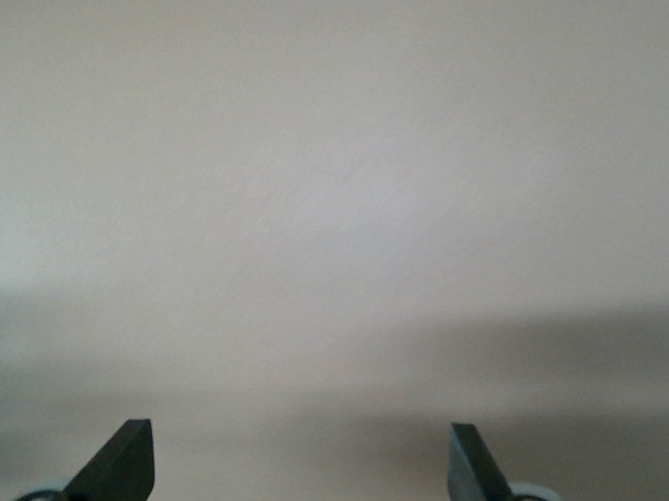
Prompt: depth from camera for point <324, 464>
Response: 11 inches

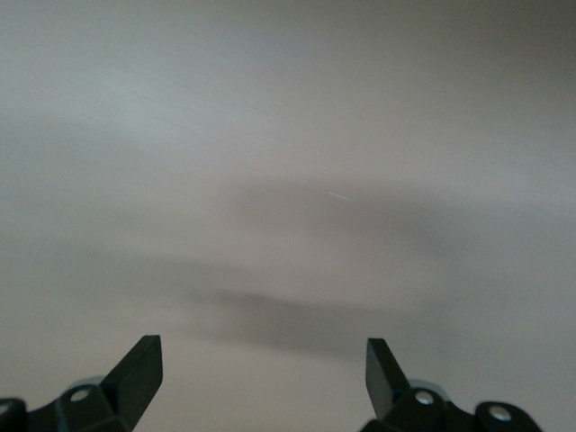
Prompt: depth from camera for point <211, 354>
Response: 9 inches

